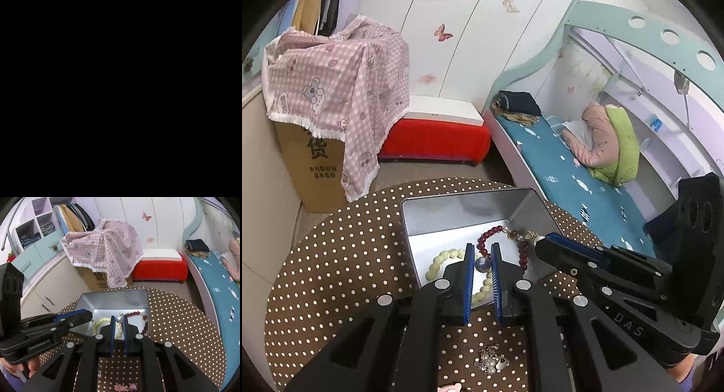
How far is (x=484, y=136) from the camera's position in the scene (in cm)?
123.1

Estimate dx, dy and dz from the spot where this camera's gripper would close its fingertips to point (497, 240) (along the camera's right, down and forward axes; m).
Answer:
(0.017, 0.012, 0.093)

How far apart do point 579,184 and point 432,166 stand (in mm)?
1004

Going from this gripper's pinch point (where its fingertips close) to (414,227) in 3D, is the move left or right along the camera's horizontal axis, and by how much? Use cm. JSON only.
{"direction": "left", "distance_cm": 6.9}

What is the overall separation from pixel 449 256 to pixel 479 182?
0.438ft

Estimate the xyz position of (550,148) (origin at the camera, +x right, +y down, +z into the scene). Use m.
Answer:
(0.458, -0.369, 1.188)

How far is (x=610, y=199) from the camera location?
1.114m

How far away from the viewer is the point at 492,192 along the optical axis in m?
0.177

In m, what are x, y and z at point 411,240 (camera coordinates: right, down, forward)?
(-0.077, 0.040, 0.184)

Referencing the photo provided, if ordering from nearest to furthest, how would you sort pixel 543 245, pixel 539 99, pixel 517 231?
pixel 543 245 → pixel 517 231 → pixel 539 99

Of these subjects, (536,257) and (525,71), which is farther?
(525,71)

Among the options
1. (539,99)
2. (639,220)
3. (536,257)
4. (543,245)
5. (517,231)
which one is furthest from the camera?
(539,99)

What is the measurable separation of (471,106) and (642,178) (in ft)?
5.319

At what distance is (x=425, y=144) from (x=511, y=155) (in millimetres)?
547

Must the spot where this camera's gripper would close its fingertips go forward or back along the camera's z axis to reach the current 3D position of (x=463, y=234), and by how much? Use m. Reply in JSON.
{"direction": "forward", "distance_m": 0.083}

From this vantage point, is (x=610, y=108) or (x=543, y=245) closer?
(x=543, y=245)

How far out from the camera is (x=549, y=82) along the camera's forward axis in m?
1.305

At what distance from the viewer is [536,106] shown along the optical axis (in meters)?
1.232

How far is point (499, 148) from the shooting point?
121.5 cm

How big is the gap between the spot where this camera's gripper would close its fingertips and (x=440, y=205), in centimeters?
5.8

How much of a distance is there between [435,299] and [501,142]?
1219 millimetres

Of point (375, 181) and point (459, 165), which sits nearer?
point (375, 181)

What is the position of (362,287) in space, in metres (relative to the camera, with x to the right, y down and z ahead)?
(-0.115, 0.080, 0.135)

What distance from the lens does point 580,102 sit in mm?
1528

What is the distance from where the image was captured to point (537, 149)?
43.47 inches

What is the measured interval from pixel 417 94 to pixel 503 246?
1343mm

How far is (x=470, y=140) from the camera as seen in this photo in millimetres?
1220
